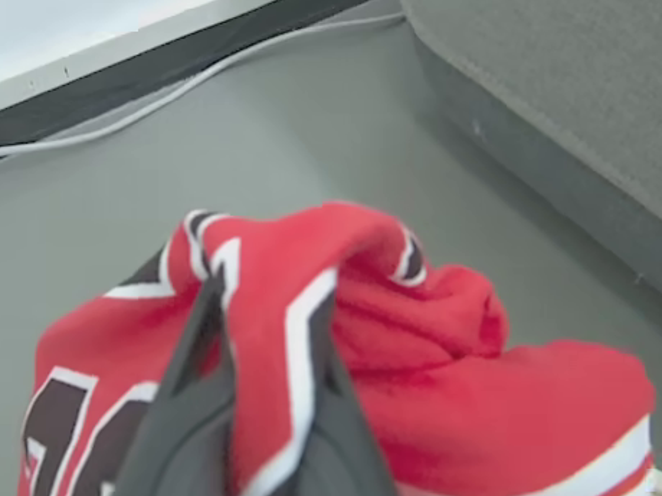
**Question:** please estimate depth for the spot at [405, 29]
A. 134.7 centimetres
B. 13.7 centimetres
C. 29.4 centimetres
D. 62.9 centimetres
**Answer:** D.

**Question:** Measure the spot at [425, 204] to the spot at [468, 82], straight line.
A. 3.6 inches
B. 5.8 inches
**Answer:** A.

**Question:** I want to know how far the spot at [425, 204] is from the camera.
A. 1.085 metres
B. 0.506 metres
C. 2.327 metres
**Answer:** B.

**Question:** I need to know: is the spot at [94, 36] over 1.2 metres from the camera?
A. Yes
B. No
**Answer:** B.

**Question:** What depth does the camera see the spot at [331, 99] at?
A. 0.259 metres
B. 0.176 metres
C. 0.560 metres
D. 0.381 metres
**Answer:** C.

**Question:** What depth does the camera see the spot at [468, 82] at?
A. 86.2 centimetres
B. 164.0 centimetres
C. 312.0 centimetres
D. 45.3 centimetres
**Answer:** D.

